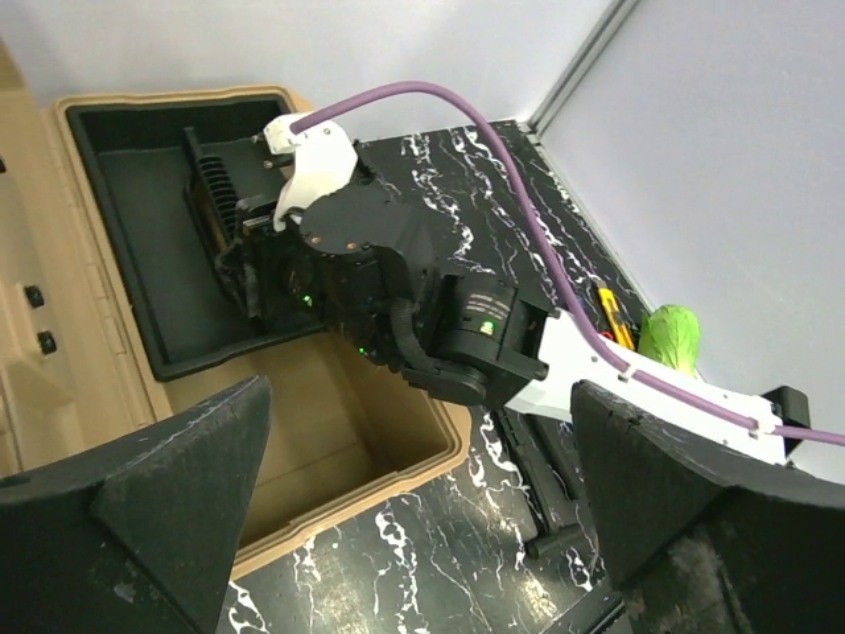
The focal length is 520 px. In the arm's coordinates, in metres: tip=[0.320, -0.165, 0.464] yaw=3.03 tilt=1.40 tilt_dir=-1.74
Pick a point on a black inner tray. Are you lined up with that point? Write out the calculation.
Black inner tray: pixel (192, 329)
Going straight down, the gripper lands at: (289, 525)
Gap right in the picture ≈ -0.105 m
Gap up in the picture ≈ 0.162 m
Picture right, in the arm's axes = (cos(yaw), sin(yaw)) = (cos(3.03), sin(3.03)) = (-0.994, 0.111)
Picture up, in the arm's axes = (-sin(yaw), cos(yaw)) = (-0.111, -0.994)
Move = gap right × picture right + gap up × picture up = -0.105 × (-0.994, 0.111) + 0.162 × (-0.111, -0.994) = (0.086, -0.173) m
Target = tip + move = (0.320, -0.165) + (0.086, -0.173) = (0.406, -0.338) m
Distance to move = √(0.086² + (-0.173)²) = 0.193 m
Lined up (within 0.02 m)? 0.193 ≥ 0.02, so no
